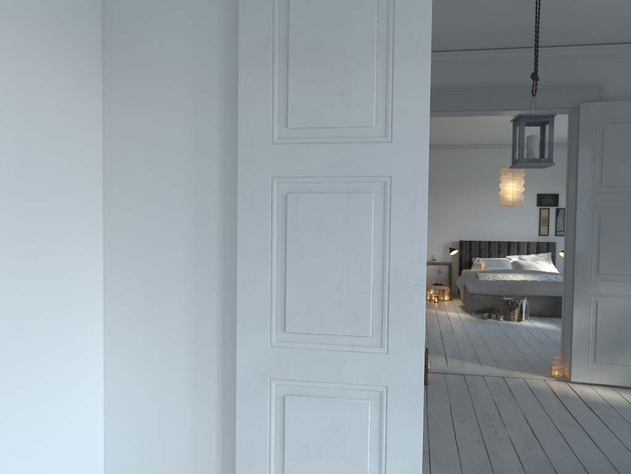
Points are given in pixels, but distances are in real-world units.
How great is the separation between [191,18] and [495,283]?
6.91 m

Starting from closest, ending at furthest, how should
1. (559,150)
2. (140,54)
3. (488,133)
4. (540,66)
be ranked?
1. (140,54)
2. (540,66)
3. (488,133)
4. (559,150)

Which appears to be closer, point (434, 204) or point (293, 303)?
point (293, 303)

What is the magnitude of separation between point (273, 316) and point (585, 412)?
119 inches

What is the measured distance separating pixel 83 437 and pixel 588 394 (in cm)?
384

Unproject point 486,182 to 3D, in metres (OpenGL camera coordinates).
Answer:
(3.17, 1.20, -10.11)

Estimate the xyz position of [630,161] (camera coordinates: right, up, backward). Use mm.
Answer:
(2549, 692, -4419)

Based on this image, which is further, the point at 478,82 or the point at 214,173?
the point at 478,82

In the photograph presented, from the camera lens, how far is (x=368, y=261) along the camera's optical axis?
1.87 m

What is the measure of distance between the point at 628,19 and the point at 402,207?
3214mm

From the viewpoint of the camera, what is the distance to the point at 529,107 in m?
4.64

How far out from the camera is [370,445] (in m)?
1.90

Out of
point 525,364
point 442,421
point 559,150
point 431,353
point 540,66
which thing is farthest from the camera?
point 559,150

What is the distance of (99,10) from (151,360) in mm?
1352

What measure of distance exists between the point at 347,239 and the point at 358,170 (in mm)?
237

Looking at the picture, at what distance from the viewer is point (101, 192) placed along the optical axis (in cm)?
211

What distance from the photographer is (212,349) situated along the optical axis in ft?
6.78

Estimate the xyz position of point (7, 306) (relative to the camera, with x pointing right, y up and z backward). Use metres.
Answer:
(-0.93, -0.18, -1.64)

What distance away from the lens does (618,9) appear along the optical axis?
12.3 feet

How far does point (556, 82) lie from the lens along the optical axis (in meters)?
4.62

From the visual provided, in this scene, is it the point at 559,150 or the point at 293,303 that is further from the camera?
the point at 559,150

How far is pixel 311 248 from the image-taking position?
191 cm

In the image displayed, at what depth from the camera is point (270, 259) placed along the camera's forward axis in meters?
1.94
